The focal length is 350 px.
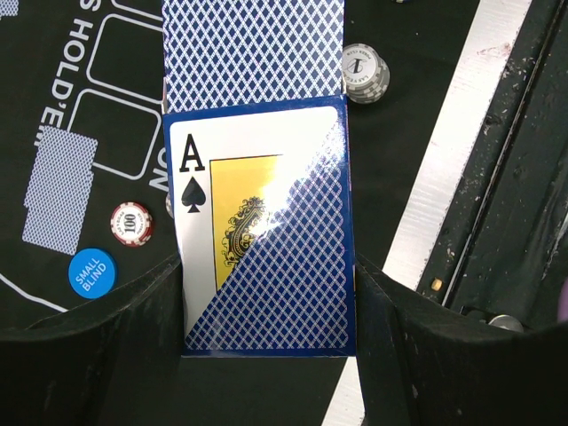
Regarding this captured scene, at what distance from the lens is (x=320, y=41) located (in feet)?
0.374

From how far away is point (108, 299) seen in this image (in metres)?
0.091

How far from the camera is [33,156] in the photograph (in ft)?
1.171

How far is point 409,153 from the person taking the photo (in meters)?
0.314

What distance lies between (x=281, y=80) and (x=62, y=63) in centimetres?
34.8

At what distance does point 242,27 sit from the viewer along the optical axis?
0.117 meters

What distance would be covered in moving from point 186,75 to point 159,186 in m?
0.239

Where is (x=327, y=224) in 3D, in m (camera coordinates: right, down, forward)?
(0.014, 0.002, 0.116)

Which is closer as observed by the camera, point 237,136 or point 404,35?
point 237,136

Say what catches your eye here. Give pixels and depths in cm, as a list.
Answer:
- small deck box (267,248): 11.9 cm
- metal rail (445,178): 31.1 cm
- blue small-blind disc (90,273): 34.5 cm

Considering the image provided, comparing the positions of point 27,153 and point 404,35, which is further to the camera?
point 27,153

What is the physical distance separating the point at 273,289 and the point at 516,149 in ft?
0.960

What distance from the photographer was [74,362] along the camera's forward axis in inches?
2.43

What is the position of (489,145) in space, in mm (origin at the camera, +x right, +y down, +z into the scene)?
(182, -64, 309)

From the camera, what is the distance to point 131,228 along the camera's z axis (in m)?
0.334

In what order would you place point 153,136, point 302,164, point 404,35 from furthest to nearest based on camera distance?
point 153,136, point 404,35, point 302,164

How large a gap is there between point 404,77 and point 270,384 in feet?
1.024

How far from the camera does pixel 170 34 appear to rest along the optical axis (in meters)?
0.121
